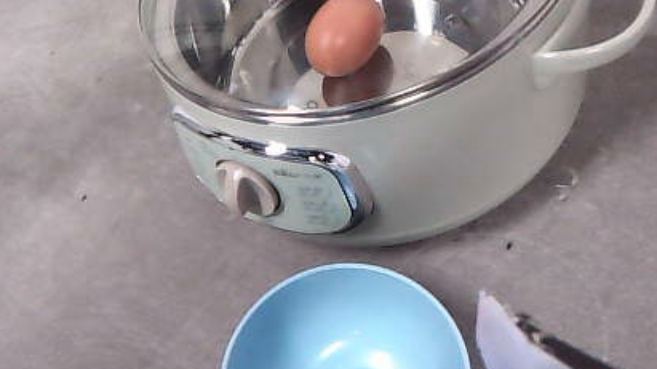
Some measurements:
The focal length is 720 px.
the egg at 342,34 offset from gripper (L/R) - 6 cm right
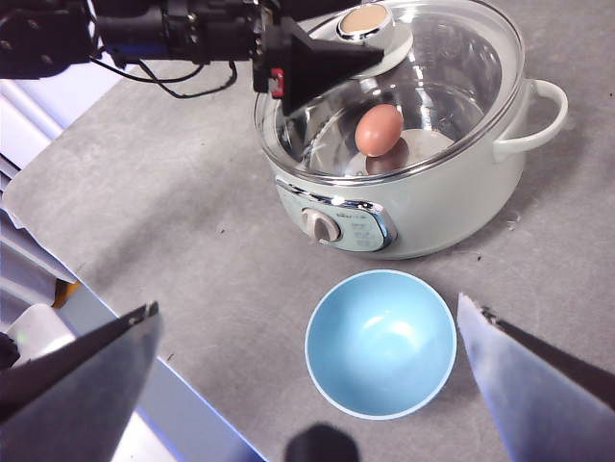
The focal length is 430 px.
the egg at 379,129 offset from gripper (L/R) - 6 cm right
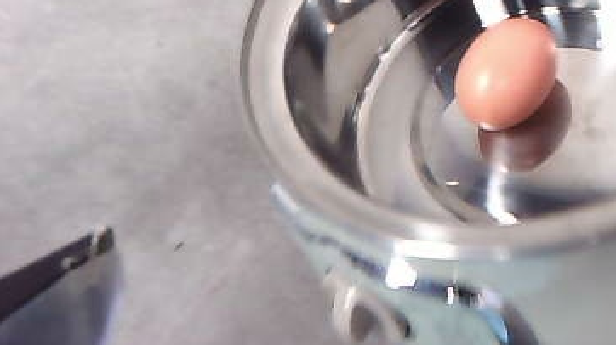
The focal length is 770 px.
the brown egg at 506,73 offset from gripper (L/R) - 5 cm right
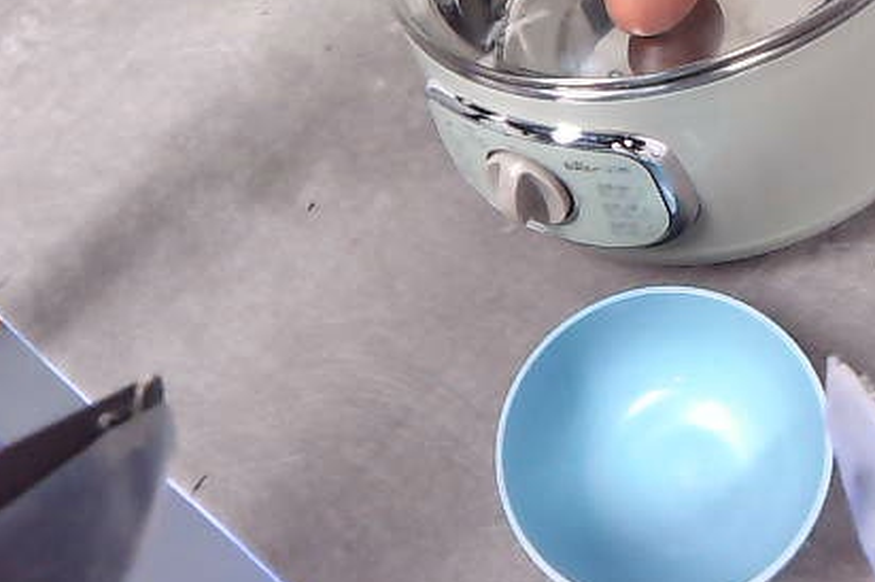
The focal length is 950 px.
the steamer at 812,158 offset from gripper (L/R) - 11 cm right
